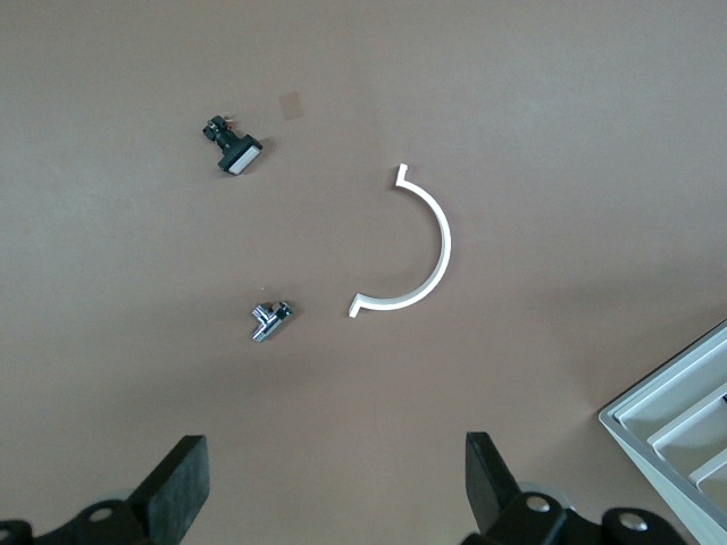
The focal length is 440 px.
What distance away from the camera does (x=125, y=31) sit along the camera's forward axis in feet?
1.656

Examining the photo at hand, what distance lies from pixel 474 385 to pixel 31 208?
605 mm

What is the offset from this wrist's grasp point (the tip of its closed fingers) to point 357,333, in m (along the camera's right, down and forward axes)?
(-0.002, 0.010, 0.405)

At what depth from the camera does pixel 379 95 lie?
518 millimetres

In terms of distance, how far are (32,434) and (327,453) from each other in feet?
1.314

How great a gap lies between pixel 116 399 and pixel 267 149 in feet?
1.270

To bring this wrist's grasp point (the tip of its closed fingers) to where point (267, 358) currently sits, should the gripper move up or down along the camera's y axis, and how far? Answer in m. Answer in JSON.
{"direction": "down", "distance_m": 0.043}

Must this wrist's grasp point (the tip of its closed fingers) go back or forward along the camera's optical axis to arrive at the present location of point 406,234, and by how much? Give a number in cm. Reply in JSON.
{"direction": "forward", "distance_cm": 38.2}

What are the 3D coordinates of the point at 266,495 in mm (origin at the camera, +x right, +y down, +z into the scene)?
(-140, 304, 610)

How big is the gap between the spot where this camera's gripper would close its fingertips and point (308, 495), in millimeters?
513

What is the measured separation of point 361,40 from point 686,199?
441 millimetres

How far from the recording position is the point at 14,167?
1.742 feet

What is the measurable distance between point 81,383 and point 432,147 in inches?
21.59

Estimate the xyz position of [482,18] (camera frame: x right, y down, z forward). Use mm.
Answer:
(133, -299, 503)

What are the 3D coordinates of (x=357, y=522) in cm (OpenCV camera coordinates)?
(-1.4, 34.7, 61.9)

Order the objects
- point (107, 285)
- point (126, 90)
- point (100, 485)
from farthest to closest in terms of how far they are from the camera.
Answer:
point (100, 485), point (107, 285), point (126, 90)

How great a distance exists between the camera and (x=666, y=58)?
1.675ft

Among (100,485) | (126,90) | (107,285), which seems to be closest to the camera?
(126,90)

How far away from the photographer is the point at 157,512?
0.116 meters

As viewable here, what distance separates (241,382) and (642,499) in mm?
582

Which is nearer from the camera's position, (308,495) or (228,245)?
(228,245)

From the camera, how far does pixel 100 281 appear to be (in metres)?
0.556

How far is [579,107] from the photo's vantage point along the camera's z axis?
520mm

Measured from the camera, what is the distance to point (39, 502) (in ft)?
1.991

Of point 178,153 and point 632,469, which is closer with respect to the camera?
point 178,153

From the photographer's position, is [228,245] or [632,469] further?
[632,469]

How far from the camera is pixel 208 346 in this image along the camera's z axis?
572 mm
